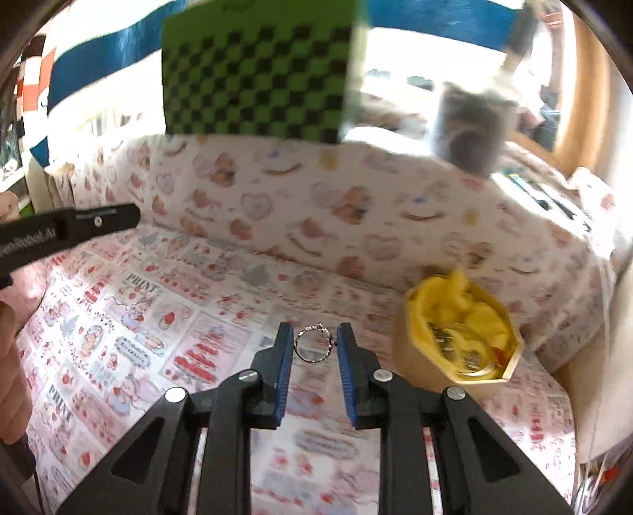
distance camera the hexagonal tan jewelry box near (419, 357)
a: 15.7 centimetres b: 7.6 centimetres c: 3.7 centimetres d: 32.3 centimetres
a
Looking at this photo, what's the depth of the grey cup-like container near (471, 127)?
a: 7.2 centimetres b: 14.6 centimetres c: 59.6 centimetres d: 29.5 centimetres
b
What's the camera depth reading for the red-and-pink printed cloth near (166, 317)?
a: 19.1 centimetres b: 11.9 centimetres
a
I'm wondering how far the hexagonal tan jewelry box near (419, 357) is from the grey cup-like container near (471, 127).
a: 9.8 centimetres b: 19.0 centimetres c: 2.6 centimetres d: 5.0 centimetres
b
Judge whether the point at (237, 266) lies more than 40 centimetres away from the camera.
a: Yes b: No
b
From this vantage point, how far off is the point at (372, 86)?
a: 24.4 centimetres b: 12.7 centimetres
a
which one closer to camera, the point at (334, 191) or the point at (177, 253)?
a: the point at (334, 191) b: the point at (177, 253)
a
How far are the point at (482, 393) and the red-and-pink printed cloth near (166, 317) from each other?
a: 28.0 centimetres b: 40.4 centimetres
a
